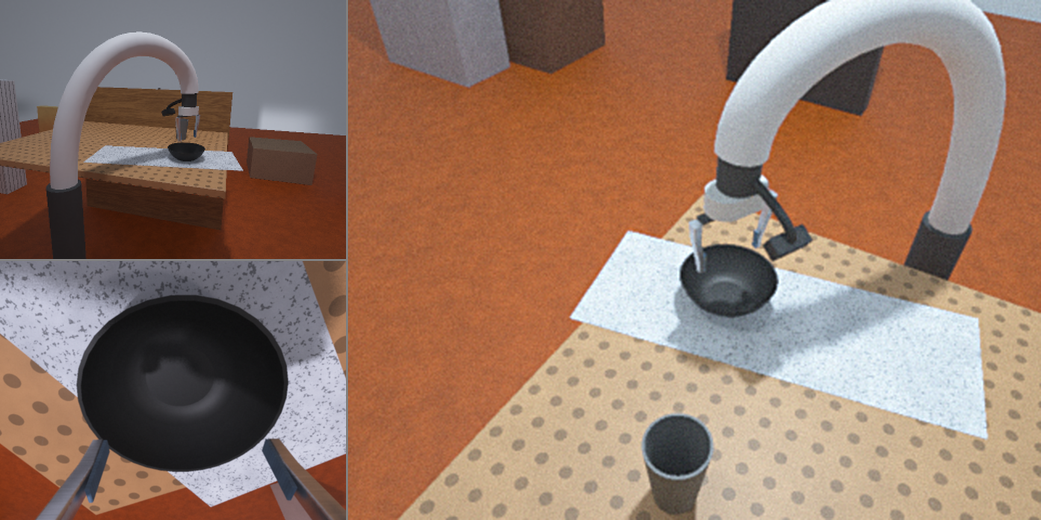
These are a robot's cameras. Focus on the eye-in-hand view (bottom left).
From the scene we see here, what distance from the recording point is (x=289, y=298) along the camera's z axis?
156mm

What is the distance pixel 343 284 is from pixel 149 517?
1.94 meters

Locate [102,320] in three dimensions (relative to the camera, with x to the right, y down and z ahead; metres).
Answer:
(-0.058, -0.058, 0.165)

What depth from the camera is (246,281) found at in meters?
0.15

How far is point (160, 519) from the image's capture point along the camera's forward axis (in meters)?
1.71

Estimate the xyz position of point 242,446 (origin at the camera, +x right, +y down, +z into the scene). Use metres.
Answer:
(0.062, 0.050, 0.179)

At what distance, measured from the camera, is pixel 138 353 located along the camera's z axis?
0.563 ft

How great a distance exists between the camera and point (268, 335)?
123 mm

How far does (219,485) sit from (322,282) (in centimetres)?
25.8

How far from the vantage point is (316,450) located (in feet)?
0.81

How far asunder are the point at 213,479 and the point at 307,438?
129mm

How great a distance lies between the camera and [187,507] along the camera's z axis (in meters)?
1.61

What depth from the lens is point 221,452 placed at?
18.9cm

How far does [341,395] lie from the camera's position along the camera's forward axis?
0.670ft

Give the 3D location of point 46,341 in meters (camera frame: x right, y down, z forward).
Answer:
(-0.111, -0.043, 0.174)

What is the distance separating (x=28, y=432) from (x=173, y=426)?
0.559ft

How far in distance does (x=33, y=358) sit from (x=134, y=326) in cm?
11.0
